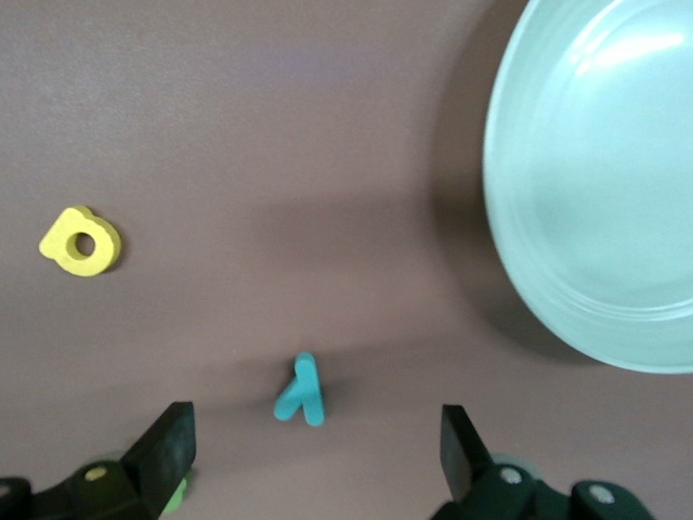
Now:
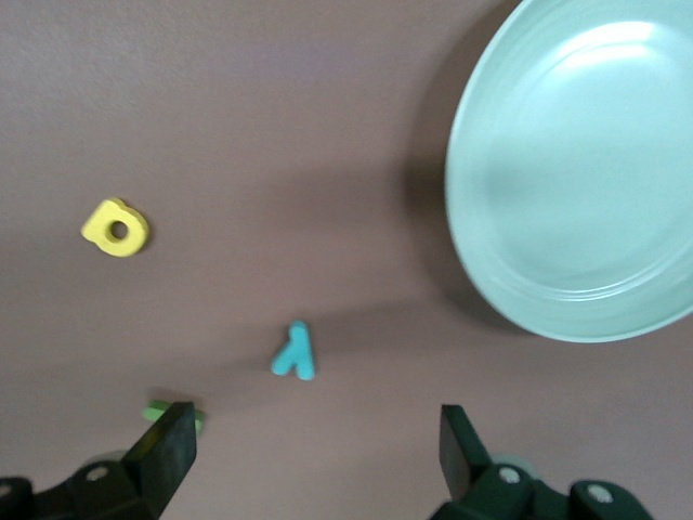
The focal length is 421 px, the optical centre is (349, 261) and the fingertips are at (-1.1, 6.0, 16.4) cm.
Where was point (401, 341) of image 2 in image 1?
[433, 378]
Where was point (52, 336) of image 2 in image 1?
[5, 373]
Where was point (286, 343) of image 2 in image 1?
[291, 381]
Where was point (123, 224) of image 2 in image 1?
[90, 237]
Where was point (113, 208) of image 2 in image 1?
[77, 218]
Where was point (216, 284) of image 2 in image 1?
[203, 310]
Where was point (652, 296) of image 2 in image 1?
out of view
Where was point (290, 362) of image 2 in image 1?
[295, 404]
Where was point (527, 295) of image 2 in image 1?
[589, 315]
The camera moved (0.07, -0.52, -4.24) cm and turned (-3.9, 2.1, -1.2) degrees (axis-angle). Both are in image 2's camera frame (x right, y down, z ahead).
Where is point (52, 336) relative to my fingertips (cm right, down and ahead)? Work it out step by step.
In image 1: (5, 373)
Lens distortion: small
Corrected for the turn = (5, 373) rotated by (3.9, -2.1, 1.2) degrees = (-18, 338)
Shift in x = -18 - 52 = -70 px
Pixels from centre = -18 - 349 = -367 px
Depth = (focal length * move right - pixels from centre * move ahead) / shift = (421 * 0.07 - (-367) * (-4.24)) / (-70) = (29.47 - 1556.08) / (-70) = -1526.61 / (-70) = 21.8 cm
Right of the camera ~ -15.6 cm
Down from the camera ~ 3.9 cm
Offset = (right, down, depth) - fingertips = (-15.6, 3.9, 21.8) - (-1.1, 6.0, 16.4) = (-14.5, -2.1, 5.4) cm
Is that point where the fingertips would close? no
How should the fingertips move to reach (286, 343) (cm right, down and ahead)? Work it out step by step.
In image 1: (291, 381)
Lens distortion: small
Corrected for the turn = (291, 381) rotated by (3.9, -2.1, 1.2) degrees = (274, 350)
Shift in x = 274 - 286 = -12 px
Pixels from centre = 274 - 349 = -75 px
Depth = (focal length * move right - pixels from centre * move ahead) / shift = (421 * 0.07 - (-75) * (-4.24)) / (-12) = (29.47 - 318) / (-12) = -288.53 / (-12) = 24.0 cm
Right of the camera = (x - centre x) * depth / focal length = (286 - 349) * 24.0 / 421 = -3.6 cm
Down from the camera = (y - centre y) * depth / focal length = (343 - 261) * 24.0 / 421 = 4.7 cm
Offset = (right, down, depth) - fingertips = (-3.6, 4.7, 24.0) - (-1.1, 6.0, 16.4) = (-2.5, -1.3, 7.6) cm
Is that point where the fingertips would close? no
